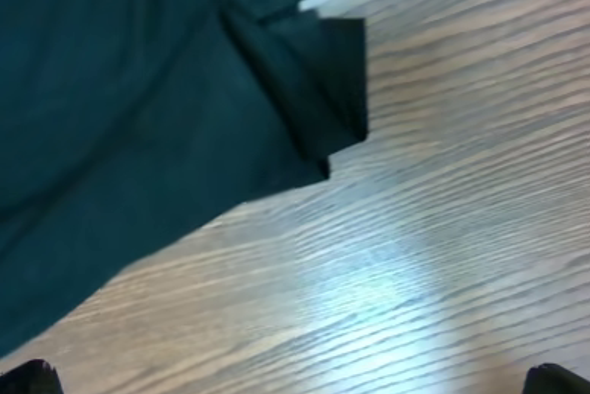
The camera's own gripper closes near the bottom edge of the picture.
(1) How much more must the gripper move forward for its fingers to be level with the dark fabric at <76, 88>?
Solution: around 8.9 inches
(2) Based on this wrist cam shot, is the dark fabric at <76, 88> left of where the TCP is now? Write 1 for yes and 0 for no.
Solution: 1
